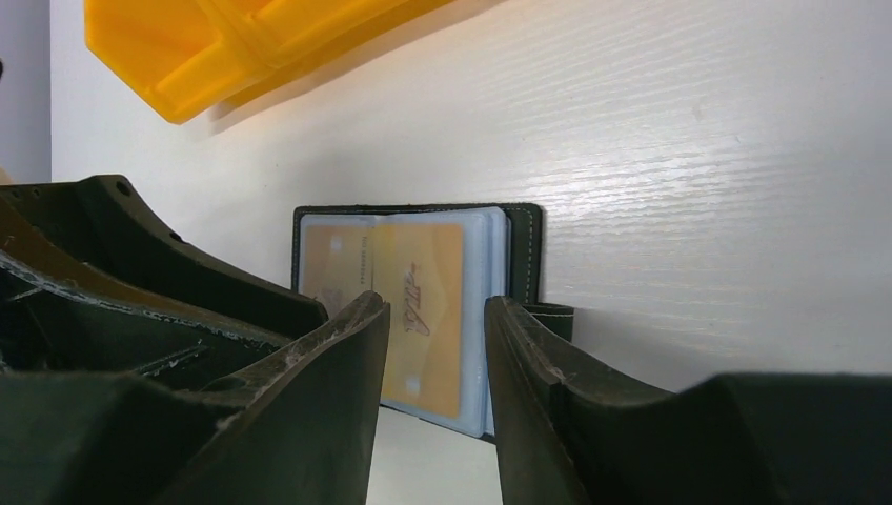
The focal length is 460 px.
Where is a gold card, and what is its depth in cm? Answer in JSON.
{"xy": [417, 253], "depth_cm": 21.5}
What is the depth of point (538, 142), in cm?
19.1
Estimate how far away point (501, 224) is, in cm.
19.3
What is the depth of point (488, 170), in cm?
20.5
